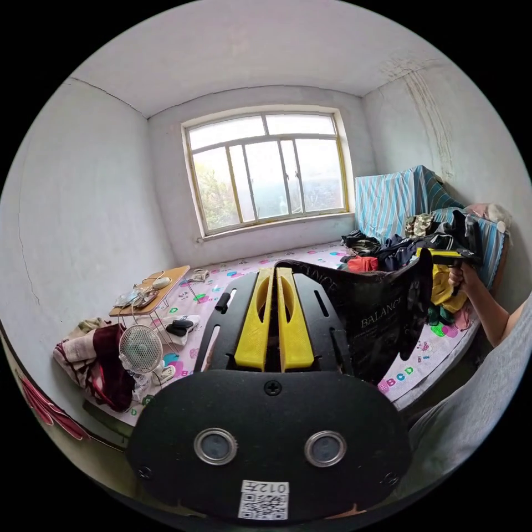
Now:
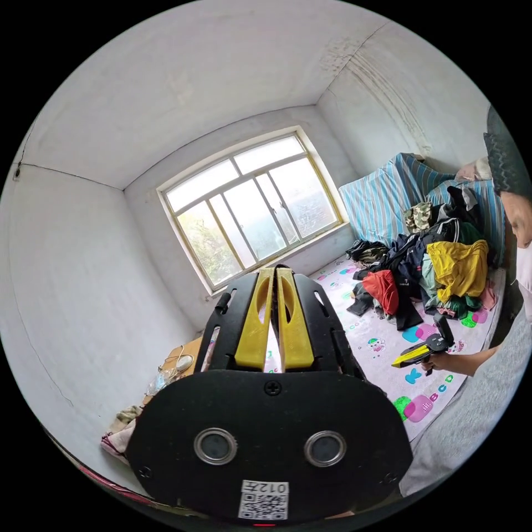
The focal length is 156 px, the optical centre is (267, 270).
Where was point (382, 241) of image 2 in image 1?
[378, 239]
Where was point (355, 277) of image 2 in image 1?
[343, 260]
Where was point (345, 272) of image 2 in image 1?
[335, 254]
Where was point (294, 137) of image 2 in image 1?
[330, 118]
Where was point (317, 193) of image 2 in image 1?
[333, 180]
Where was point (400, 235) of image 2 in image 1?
[396, 235]
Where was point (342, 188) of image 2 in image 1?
[358, 179]
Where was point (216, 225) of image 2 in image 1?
[228, 173]
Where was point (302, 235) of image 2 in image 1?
[307, 209]
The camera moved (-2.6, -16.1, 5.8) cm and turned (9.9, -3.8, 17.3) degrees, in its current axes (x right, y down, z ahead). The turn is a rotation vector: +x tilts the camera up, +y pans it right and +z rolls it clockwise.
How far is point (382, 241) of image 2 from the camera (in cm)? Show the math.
Match in image 1: (378, 239)
Lens distortion: too large to triangulate
Depth by eye: about 141.1 cm
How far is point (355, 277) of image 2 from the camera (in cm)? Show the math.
Match in image 1: (343, 260)
Lens distortion: too large to triangulate
Depth by eye: about 136.8 cm
